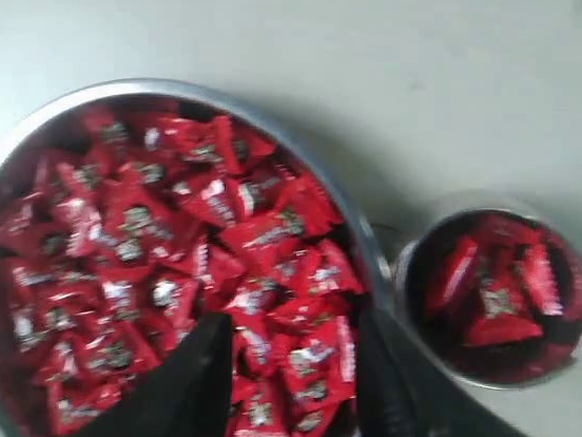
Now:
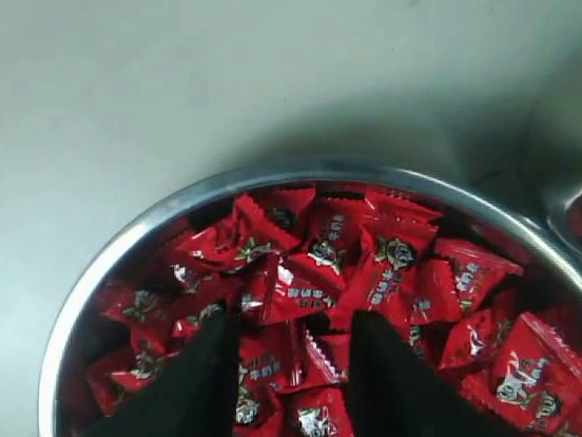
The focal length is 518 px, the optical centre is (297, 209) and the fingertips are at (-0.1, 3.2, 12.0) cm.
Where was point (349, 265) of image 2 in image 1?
[260, 210]
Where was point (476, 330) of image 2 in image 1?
[306, 307]
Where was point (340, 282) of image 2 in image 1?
[245, 214]
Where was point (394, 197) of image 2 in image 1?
[318, 190]
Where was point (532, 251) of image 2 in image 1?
[374, 286]
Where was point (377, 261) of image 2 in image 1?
[276, 217]
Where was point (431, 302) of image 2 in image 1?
[293, 273]
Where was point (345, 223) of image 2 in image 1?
[277, 184]
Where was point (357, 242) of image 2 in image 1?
[275, 199]
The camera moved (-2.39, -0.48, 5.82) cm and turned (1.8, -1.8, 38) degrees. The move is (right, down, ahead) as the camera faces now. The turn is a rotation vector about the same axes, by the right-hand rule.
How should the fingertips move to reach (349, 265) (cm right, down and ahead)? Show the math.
In image 1: (260, 210)
Lens distortion: small
Without the rotation = (260, 210) rotated by (-1.8, 1.8, -38) degrees = (289, 242)
Parallax in x = 289 − 349 = -60 px
Pixels from centre = 289 − 297 = -8 px
Depth = (focal length × move right − pixels from centre × move ahead) ÷ parallax = (518 × (-2.39) − (-8) × 5.82) ÷ (-60) = (-1238.02 − (-46.56)) ÷ (-60) = -1191.46 ÷ (-60) = 19.9 cm
Right of the camera = (x − centre x) × depth ÷ focal length = (349 − 297) × 19.9 ÷ 518 = 2.0 cm
Down from the camera = (y − centre y) × depth ÷ focal length = (265 − 209) × 19.9 ÷ 518 = 2.2 cm
From the fingertips = (right, down, depth) − fingertips = (2.0, 2.2, 19.9) − (-0.1, 3.2, 12.0) = (2.1, -1.0, 7.9) cm
Between the fingers? no
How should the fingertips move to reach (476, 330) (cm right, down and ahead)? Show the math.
In image 1: (306, 307)
Lens distortion: small
Without the rotation = (306, 307) rotated by (-1.8, 1.8, -38) degrees = (385, 291)
Parallax in x = 385 − 476 = -91 px
Pixels from centre = 385 − 297 = 88 px
Depth = (focal length × move right − pixels from centre × move ahead) ÷ parallax = (518 × (-2.39) − 88 × 5.82) ÷ (-91) = (-1238.02 − 512.16) ÷ (-91) = -1750.18 ÷ (-91) = 19.2 cm
Right of the camera = (x − centre x) × depth ÷ focal length = (476 − 297) × 19.2 ÷ 518 = 6.6 cm
Down from the camera = (y − centre y) × depth ÷ focal length = (330 − 209) × 19.2 ÷ 518 = 4.5 cm
From the fingertips = (right, down, depth) − fingertips = (6.6, 4.5, 19.2) − (-0.1, 3.2, 12.0) = (6.7, 1.3, 7.2) cm
Between the fingers? no
